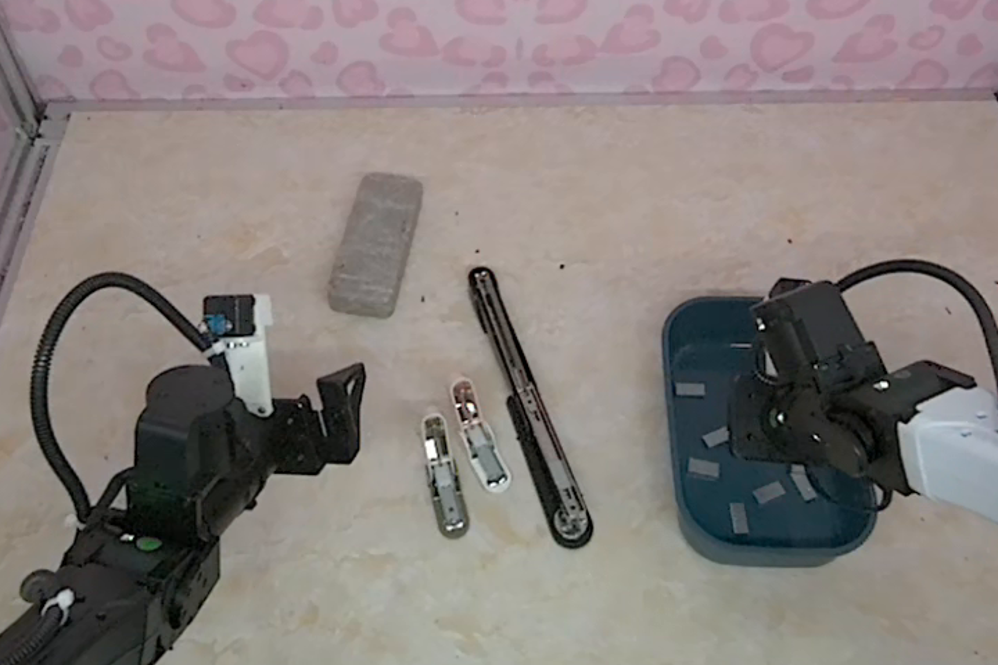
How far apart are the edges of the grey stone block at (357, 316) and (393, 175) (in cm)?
17.2
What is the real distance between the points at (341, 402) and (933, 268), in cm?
45.4
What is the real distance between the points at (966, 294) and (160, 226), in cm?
79.1
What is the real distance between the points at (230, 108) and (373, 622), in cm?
63.6
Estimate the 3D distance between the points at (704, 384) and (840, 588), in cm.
20.8
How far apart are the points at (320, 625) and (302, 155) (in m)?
0.526
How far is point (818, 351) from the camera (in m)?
0.715
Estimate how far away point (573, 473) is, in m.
0.925
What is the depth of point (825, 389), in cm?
70.9
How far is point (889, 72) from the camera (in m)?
1.252
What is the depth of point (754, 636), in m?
0.845
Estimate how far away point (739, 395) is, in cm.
83.0
